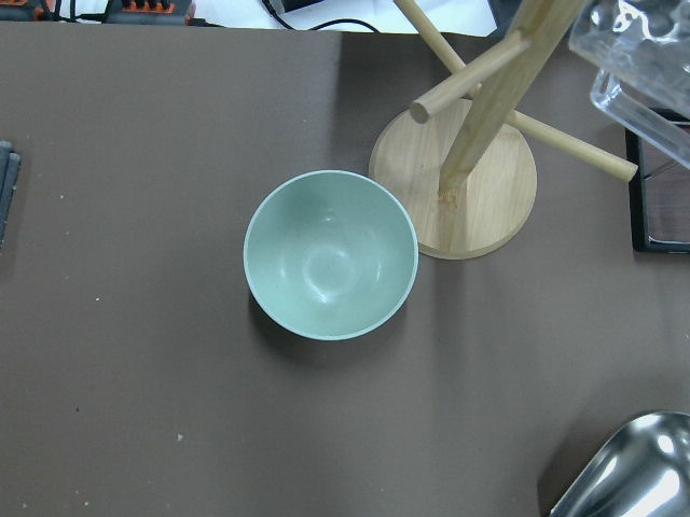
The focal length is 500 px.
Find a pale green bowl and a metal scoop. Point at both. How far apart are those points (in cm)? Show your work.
Pale green bowl: pixel (329, 256), depth ~ 43.5 cm
Metal scoop: pixel (632, 467), depth ~ 38.7 cm
Offset in the image plane ~ 29.0 cm
Depth offset = 43.5 - 38.7 = 4.8 cm
Total distance = sqrt(offset in the image plane**2 + depth offset**2) = sqrt(29.0**2 + 4.8**2) = 29.4 cm
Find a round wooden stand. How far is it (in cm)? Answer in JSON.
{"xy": [475, 205], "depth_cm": 44.2}
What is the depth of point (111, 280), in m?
0.44
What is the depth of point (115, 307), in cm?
43.4
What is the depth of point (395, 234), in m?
0.41
